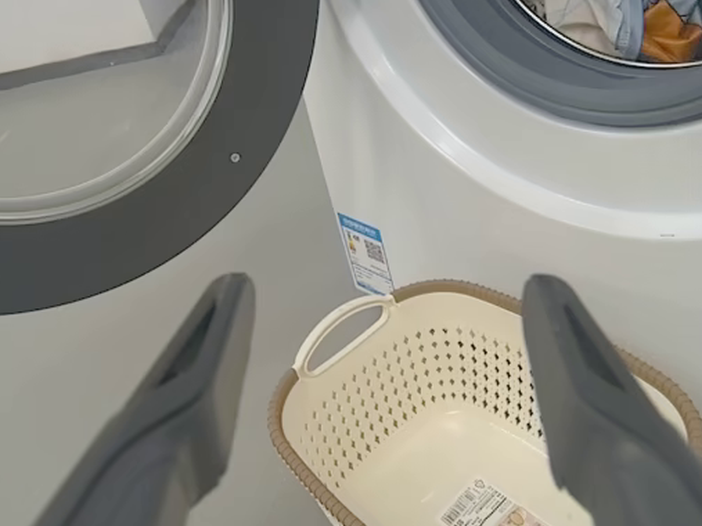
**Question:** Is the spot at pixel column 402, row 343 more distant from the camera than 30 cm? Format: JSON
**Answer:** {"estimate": true}

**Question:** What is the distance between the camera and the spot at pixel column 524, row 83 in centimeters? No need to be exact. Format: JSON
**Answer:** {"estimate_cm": 47}

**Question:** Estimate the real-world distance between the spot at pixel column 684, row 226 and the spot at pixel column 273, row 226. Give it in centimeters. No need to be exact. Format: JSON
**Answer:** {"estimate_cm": 61}

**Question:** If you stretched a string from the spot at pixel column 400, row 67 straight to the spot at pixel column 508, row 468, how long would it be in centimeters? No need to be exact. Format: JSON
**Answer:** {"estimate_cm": 34}

